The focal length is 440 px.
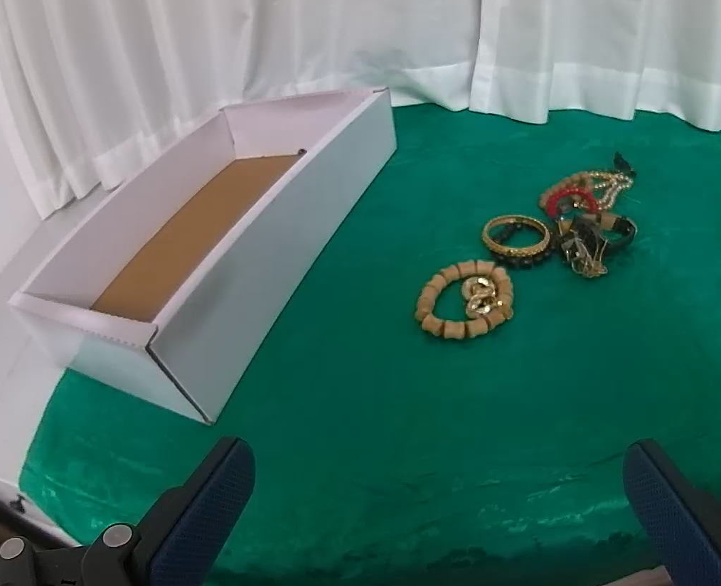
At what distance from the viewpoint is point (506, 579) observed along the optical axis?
0.232 metres

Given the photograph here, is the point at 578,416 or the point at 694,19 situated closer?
the point at 578,416

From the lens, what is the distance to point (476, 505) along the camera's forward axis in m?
0.243

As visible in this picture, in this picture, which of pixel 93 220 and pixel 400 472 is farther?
pixel 93 220

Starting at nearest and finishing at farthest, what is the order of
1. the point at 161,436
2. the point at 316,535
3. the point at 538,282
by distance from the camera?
the point at 316,535, the point at 161,436, the point at 538,282

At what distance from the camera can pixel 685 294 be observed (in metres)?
0.325

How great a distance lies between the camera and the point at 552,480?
240 mm

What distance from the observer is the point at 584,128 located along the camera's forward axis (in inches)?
24.32

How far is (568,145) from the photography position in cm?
57.7

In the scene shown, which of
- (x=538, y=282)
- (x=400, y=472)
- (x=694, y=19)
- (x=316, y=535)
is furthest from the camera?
(x=694, y=19)

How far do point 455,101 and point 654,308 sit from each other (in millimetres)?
556

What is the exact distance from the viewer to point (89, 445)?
13.69 inches

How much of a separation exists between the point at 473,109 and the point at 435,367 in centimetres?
57.1

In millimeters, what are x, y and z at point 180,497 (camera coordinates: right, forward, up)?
(-40, 81, -42)

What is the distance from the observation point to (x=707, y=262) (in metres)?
0.347

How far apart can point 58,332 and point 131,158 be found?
68.7 centimetres

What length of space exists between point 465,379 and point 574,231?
191 mm

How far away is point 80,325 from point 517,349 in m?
0.364

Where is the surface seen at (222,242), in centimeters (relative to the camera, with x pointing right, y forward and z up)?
(-11.6, 35.2, 4.2)

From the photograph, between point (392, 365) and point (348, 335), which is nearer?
point (392, 365)

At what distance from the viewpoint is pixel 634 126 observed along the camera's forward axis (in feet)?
1.985

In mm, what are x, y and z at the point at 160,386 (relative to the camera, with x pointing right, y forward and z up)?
(-162, 319, -71)

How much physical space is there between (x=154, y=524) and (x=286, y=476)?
0.235m
